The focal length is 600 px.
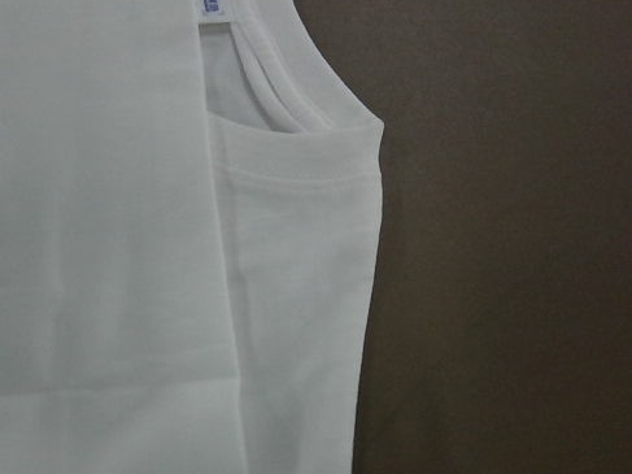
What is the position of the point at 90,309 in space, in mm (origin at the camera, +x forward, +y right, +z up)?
(223, -84, -27)

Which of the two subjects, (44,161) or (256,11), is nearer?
(44,161)

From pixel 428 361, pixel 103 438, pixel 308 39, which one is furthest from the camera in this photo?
pixel 308 39

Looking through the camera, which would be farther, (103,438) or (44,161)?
(44,161)

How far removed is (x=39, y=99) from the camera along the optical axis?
25.0 centimetres

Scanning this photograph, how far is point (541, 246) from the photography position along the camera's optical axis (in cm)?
24.6

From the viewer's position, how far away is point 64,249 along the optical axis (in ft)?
0.76

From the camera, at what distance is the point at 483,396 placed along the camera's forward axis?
0.737 feet

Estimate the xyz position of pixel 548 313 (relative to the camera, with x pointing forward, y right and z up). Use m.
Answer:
(0.237, 0.092, -0.030)

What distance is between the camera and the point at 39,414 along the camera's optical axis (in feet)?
0.69

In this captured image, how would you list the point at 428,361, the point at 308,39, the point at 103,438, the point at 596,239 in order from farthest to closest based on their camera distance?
1. the point at 308,39
2. the point at 596,239
3. the point at 428,361
4. the point at 103,438

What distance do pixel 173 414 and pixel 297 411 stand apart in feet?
0.15

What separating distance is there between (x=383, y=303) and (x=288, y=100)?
0.10 m

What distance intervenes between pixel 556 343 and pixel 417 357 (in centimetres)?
5.5

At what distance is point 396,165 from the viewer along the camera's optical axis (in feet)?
0.83

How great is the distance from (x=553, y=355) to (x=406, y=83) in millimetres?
130

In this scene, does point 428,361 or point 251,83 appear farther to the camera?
point 251,83

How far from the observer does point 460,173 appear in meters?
0.25

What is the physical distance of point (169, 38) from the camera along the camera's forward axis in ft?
0.86

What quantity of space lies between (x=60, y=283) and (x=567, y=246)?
0.20m

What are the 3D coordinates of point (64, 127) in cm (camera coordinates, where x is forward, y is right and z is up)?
(24.7, -10.3, 4.5)

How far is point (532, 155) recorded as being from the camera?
259 millimetres

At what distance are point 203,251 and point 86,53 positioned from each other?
103 millimetres
